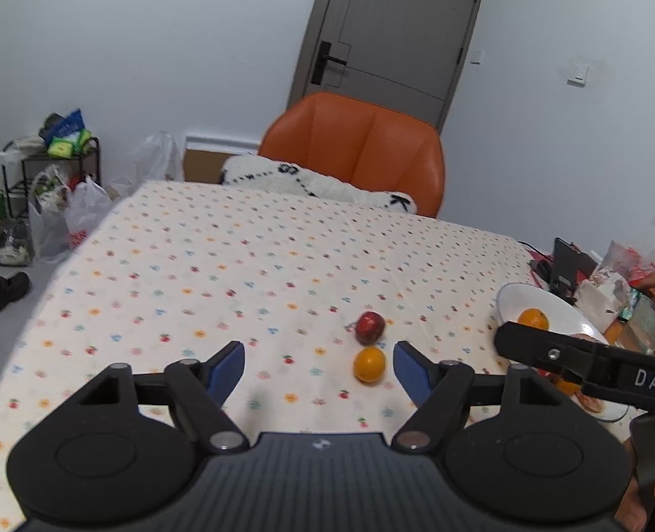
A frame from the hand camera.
The orange chair seen at (358, 151) appears at a camera distance of 82.2 centimeters.
The scene depth at the spot at pixel (491, 342) is 29.6 centimeters.
Of the flowered tablecloth seen at (247, 267) and the spot at pixel (96, 149), the more remote from the camera is the spot at pixel (96, 149).
The plate seen at (512, 293) lies at roughly 32.4 centimeters from the camera.
The distance of the flowered tablecloth seen at (247, 267) from the dark red fruit seen at (369, 326) is about 13.1 centimeters.
